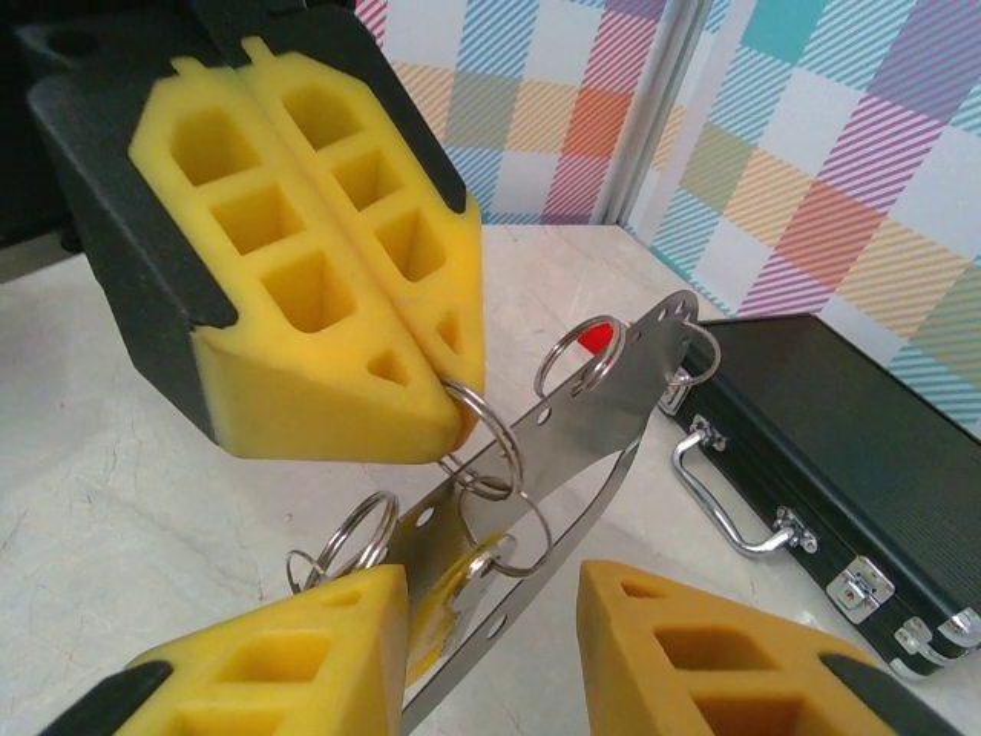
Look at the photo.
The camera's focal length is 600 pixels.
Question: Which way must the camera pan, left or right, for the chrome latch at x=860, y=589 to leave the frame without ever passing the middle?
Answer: left

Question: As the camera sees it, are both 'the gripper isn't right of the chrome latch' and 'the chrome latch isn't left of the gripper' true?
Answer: yes

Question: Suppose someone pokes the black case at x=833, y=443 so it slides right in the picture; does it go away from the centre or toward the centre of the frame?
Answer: away from the centre

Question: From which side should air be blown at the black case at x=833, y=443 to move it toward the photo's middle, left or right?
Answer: right

